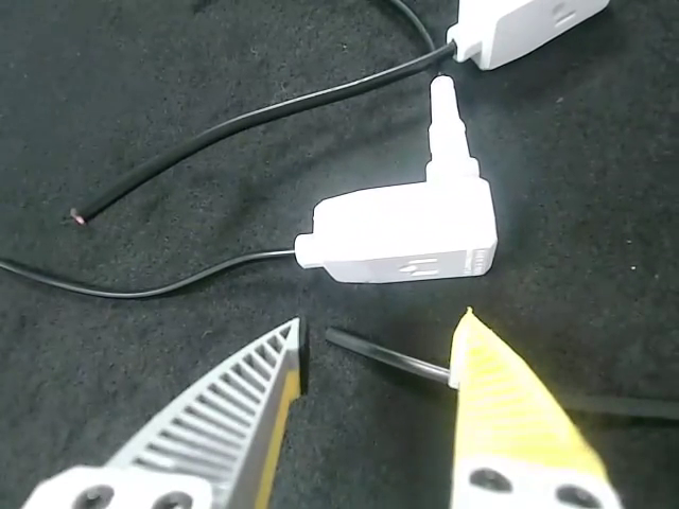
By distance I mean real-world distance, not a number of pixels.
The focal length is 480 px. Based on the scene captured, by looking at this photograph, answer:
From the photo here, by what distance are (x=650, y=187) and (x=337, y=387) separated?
11.7 cm

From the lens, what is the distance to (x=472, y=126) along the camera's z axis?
0.168 metres

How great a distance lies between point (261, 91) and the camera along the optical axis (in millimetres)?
193

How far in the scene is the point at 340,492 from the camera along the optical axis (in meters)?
0.146

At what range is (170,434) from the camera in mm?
86

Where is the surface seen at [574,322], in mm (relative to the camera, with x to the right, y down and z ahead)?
(70, 20, 144)

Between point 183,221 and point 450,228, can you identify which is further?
point 183,221

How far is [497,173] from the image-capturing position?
16.2 centimetres

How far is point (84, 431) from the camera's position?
0.170m

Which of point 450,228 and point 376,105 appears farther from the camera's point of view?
point 376,105

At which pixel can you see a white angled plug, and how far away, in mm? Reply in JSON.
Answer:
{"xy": [402, 239], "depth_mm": 135}

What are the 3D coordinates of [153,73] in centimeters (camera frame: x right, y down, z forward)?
(-8.0, -7.9, 20.8)

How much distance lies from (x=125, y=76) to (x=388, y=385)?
0.567 ft

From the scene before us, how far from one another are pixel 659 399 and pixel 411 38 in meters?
0.147

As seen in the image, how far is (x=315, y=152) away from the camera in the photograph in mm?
181

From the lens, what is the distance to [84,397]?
0.174m

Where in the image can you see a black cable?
[387, 362]

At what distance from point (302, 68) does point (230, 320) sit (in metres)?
0.103
